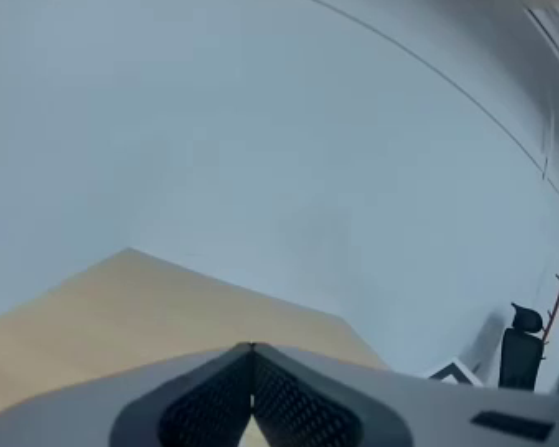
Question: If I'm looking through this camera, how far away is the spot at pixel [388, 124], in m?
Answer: 1.064 m

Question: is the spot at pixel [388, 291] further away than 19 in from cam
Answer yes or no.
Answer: yes

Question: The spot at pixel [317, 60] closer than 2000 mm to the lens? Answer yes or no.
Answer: yes

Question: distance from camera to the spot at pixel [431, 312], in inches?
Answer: 48.9 in

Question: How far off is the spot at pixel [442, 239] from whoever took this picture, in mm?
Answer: 1199 mm

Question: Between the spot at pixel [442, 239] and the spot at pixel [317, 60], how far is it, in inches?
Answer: 41.8 in

